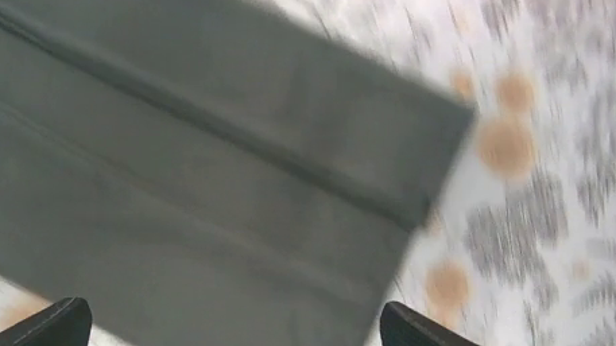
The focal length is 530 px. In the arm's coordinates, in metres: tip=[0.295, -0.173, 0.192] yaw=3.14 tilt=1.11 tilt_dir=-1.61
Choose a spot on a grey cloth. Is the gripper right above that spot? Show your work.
Grey cloth: at (113, 132)
Where the gripper would land: (213, 344)
Error right in the picture: about -0.065 m
Error up in the picture: about 0.132 m
Picture right, in the arm's axes = (cos(yaw), sin(yaw)) = (cos(3.14), sin(3.14)) = (-1.000, 0.002)
Picture up, in the arm's axes = (-sin(yaw), cos(yaw)) = (-0.002, -1.000)
Move = error right * picture right + error up * picture up = -0.065 * (-1.000, 0.002) + 0.132 * (-0.002, -1.000) = (0.065, -0.132) m
New position = tip + move = (0.295, -0.173) + (0.065, -0.132) = (0.360, -0.305) m
Length of the move = sqrt(0.065^2 + (-0.132)^2) = 0.147 m
Lined up (within 0.02 m)? 0.147 >= 0.02, so no
